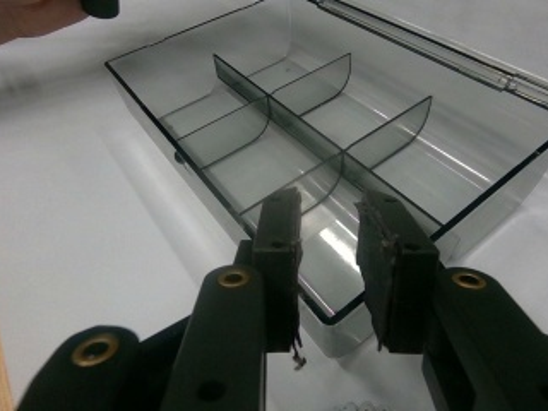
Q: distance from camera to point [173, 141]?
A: Approximately 15.1 cm
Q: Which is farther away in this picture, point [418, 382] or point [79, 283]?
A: Point [79, 283]
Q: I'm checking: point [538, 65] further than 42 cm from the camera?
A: No
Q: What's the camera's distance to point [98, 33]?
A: Approximately 33.2 cm
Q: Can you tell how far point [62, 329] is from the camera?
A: Approximately 15.5 cm
